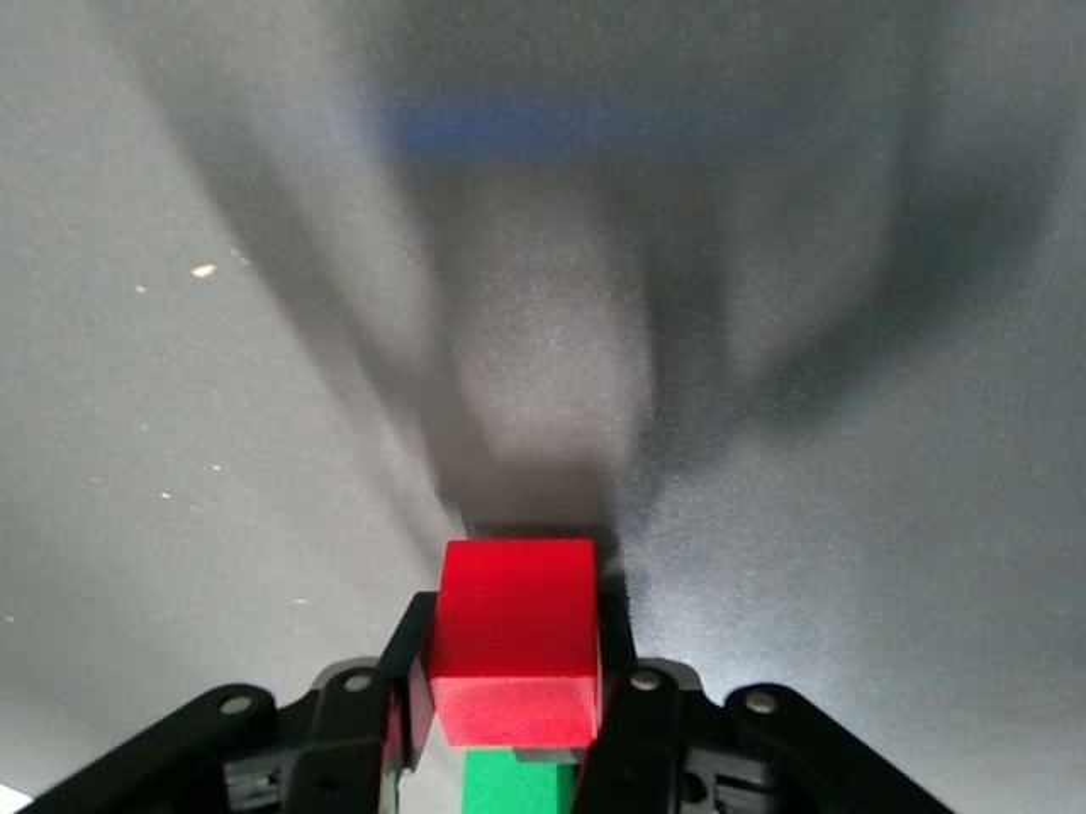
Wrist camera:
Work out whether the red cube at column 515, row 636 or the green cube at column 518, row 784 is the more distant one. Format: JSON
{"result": "green cube"}
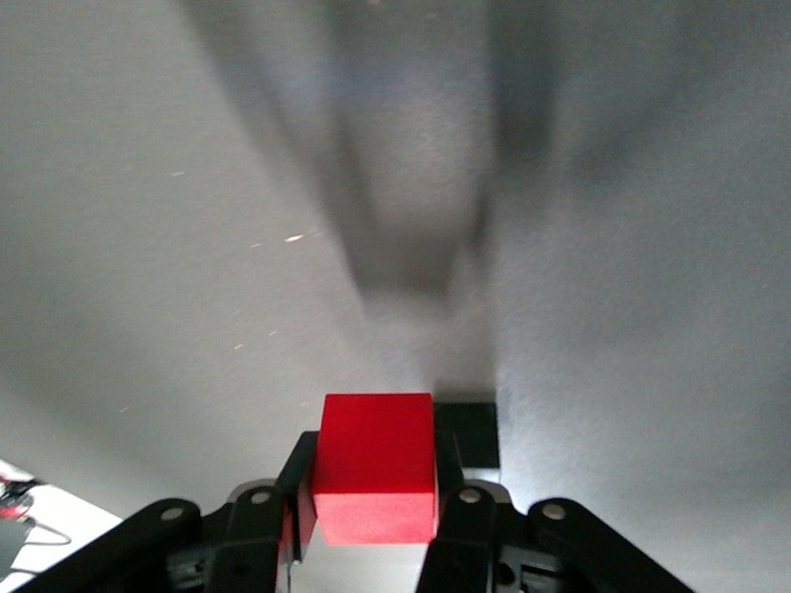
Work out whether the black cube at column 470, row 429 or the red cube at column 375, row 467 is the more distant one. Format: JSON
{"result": "black cube"}
